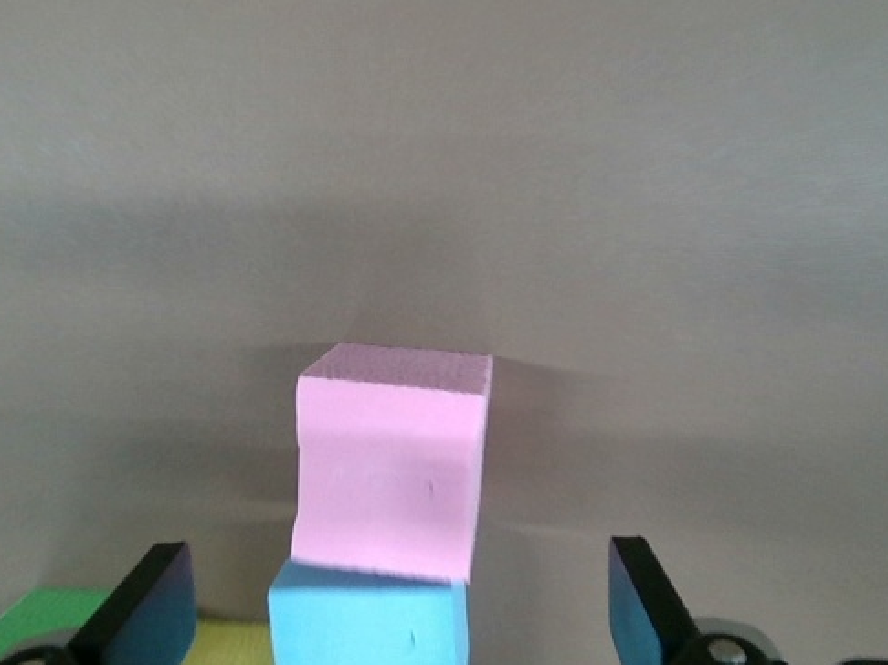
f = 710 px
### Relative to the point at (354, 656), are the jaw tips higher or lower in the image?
higher

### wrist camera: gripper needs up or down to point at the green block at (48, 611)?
down

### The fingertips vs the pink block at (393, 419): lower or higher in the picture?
lower

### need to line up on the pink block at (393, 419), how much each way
0.5 centimeters to the left and 1.6 centimeters up

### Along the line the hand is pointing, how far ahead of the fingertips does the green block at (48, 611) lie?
11.7 centimeters

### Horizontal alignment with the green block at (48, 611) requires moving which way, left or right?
left

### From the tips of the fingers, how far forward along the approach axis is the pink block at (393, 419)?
5.3 centimeters

